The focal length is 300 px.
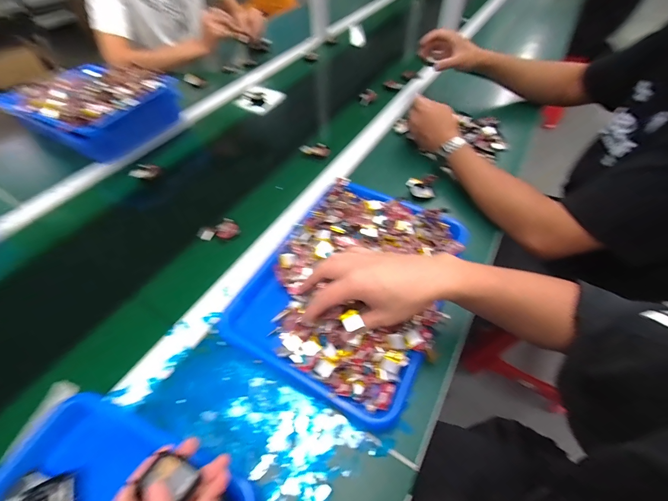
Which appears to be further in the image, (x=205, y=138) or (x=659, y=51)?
(x=205, y=138)

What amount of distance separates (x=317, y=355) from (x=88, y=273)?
48.1 cm

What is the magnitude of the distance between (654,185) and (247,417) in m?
0.573

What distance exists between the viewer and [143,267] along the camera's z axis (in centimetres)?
62.0

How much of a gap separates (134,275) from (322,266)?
0.469 meters

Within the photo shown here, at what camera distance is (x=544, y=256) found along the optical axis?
469 mm

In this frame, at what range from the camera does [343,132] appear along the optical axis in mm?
1295

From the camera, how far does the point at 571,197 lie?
1.650ft

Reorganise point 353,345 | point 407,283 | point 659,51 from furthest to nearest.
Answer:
point 659,51
point 353,345
point 407,283

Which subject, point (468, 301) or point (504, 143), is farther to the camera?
point (504, 143)

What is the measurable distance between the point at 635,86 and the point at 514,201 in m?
0.355

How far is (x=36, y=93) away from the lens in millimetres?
628

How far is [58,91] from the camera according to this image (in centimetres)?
61.2

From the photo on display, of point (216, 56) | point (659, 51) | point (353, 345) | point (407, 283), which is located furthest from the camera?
point (216, 56)

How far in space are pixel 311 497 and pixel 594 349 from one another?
31.4cm

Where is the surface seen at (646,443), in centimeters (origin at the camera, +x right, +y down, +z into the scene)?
(22.1, 13.7, 21.2)

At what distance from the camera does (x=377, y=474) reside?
1.022 feet

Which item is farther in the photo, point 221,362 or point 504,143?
point 504,143

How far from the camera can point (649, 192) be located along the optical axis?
0.391 metres

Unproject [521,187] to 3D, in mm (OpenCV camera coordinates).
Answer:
(289, -98, 463)

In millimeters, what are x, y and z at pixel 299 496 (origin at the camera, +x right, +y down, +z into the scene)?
(-35, 247, 301)

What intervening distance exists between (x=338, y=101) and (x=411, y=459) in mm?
1237

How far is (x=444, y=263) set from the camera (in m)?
0.311
